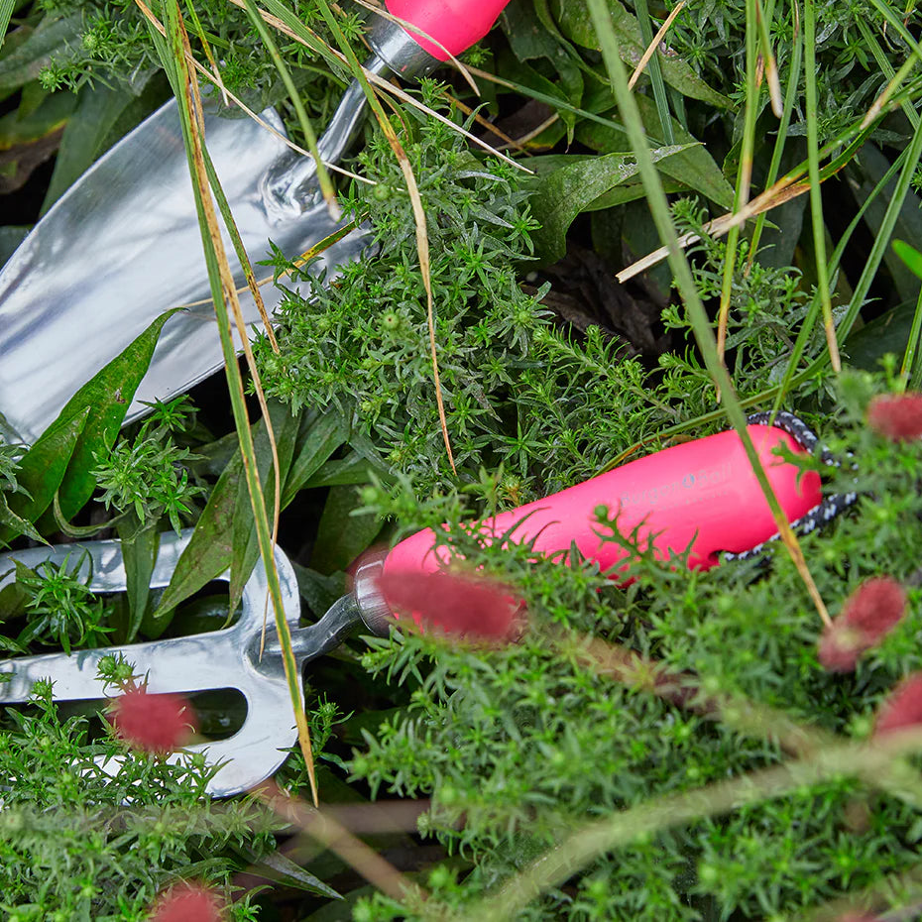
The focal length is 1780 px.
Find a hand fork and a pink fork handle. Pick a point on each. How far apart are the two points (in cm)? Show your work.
Hand fork: pixel (556, 523), depth ≈ 48.5 cm
Pink fork handle: pixel (654, 508), depth ≈ 48.0 cm
Gap across the image ≈ 2.6 cm
Depth gap = 48.5 − 48.0 = 0.5 cm
Straight-line distance = √(gap across the image² + depth gap²) = √(2.6² + 0.5²) = 2.6 cm
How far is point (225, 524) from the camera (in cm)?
56.3
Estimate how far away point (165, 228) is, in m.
0.582
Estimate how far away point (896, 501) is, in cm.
42.8
